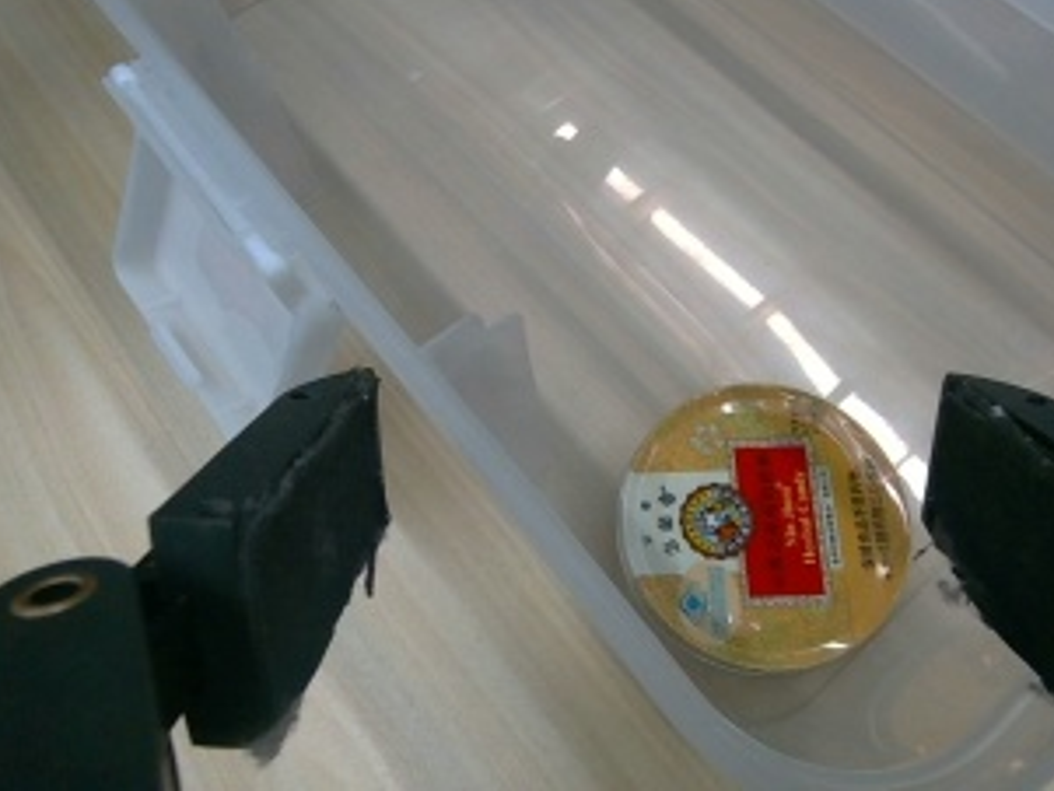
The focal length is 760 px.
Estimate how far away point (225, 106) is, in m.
0.270
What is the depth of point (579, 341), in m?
0.229
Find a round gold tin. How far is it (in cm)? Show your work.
Pixel: (765, 523)
Opposite edges: (621, 528), (905, 528)
Size in the image = 905 - 621 = 284 px
Actual size ≈ 6.7 cm
Depth = focal length * actual size / size in the image = 760 * 6.7 / 284 = 17.9 cm
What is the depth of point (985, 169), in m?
0.252
